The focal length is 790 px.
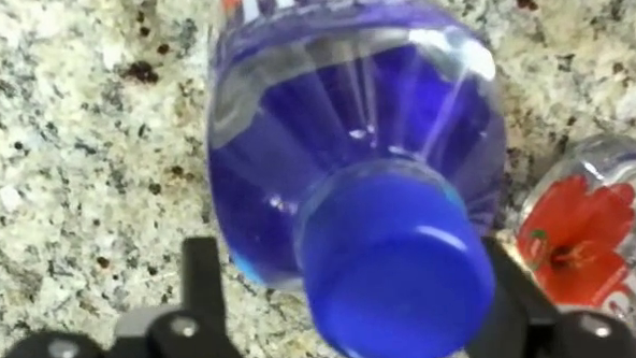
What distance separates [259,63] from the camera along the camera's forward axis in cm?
16.7

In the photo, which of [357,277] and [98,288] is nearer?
[357,277]

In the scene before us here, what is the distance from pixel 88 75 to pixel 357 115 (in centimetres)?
16.6

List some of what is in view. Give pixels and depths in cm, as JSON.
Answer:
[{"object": "blue-capped bottle", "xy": [356, 92], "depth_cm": 15.6}]

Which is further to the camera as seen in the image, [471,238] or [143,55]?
[143,55]

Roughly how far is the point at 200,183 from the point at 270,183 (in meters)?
0.16

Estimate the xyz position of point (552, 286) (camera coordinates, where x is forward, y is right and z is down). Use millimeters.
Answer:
(290, 81, 38)

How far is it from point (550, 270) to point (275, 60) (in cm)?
16.7

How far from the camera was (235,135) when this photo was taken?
16.4 cm

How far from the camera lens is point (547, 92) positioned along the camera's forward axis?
1.031 feet

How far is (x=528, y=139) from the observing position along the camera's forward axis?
322 mm

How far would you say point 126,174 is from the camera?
0.31 m

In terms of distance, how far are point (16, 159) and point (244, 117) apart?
17.1cm

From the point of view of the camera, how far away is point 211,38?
0.29 m

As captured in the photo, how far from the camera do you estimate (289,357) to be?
354 mm

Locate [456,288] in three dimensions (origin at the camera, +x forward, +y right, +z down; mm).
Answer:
(127, 21, 17)

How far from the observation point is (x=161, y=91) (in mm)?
295

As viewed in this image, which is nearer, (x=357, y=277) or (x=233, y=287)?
(x=357, y=277)
